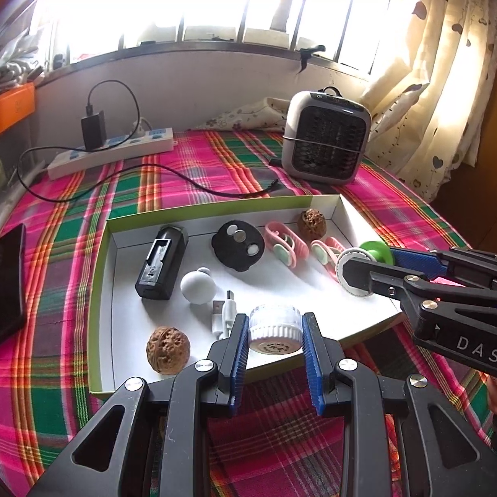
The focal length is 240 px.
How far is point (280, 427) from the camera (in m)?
0.119
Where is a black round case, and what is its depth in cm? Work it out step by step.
Pixel: (238, 244)
Edges: (220, 262), (255, 228)
Apparent size = sqrt((255 - 220)^2 + (262 - 228)^2) = 49 px
True size: about 4.1 cm
Depth = focal length * true size / apparent size = 240 * 4.1 / 49 = 20.1 cm
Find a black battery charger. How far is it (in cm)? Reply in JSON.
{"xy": [161, 263], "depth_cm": 16.2}
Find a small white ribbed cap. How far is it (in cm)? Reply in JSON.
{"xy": [274, 333], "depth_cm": 10.2}
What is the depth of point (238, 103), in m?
0.469
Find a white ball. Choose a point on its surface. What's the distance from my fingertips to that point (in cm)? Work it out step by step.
Where the fingertips would meet: pixel (273, 321), depth: about 13.1 cm
White ball: pixel (197, 287), depth: about 15.6 cm
Ahead = object depth - fingertip depth = 15.6 - 13.1 = 2.5 cm
Right of the fingertips: about -5.2 cm
Down from the fingertips: about -1.6 cm
Straight-line distance = sqrt(ahead^2 + right^2 + down^2) = sqrt(2.5^2 + (-5.2)^2 + (-1.6)^2) = 6.0 cm
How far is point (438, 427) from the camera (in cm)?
4.5
